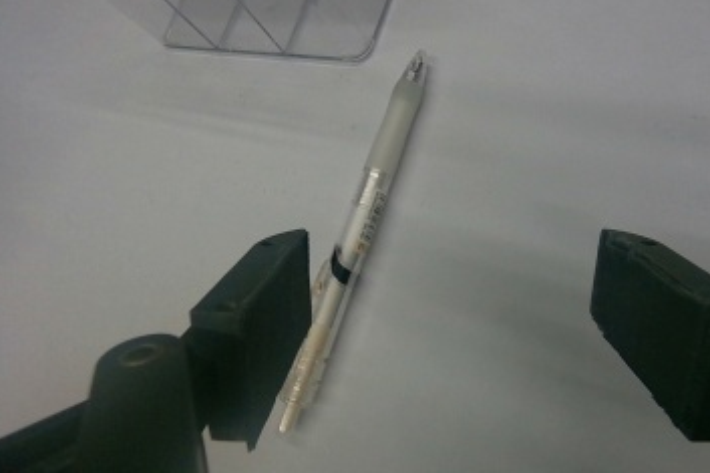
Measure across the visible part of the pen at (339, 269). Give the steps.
True size ≈ 14.6 cm
Edge pixels: (280, 428), (421, 54)
Apparent size = sqrt((421 - 280)^2 + (428 - 54)^2) = 400 px
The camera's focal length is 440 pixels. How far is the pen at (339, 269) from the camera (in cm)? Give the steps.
Depth = focal length * true size / apparent size = 440 * 14.6 / 400 = 16.1 cm
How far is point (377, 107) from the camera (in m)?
0.180
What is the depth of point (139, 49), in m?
0.241
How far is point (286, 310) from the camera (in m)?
0.082
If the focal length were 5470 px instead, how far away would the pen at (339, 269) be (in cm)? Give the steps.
Depth = focal length * true size / apparent size = 5470 * 14.6 / 400 = 199.7 cm
